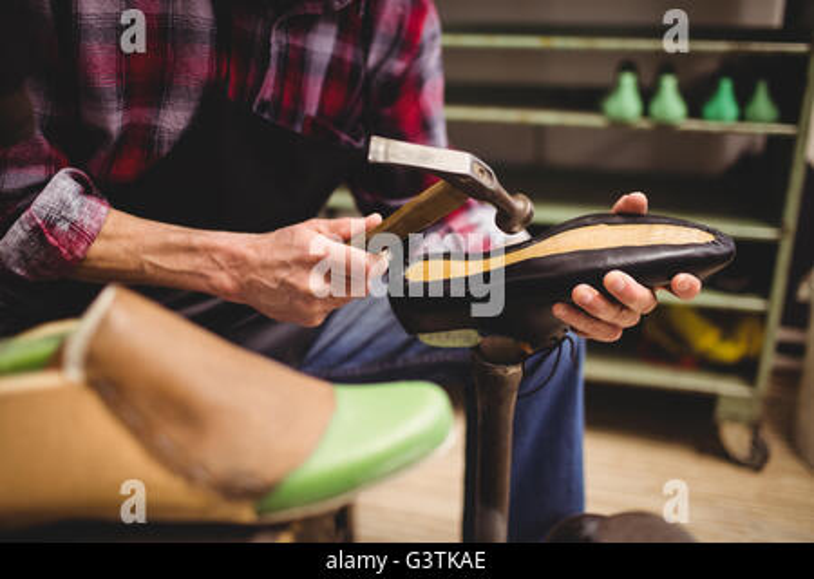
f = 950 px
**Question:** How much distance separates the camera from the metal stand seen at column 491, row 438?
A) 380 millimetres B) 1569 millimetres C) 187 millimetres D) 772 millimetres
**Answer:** D

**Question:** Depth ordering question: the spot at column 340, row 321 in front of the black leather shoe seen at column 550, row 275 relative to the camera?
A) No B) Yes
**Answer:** A

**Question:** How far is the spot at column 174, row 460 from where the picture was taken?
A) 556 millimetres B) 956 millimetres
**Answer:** A

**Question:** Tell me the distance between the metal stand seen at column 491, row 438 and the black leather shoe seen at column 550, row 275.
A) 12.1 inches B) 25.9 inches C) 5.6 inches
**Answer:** C

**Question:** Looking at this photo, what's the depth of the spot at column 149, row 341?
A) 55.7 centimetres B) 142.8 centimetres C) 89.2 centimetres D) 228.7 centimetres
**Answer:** A

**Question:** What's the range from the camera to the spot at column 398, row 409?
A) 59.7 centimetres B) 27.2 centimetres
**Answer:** A

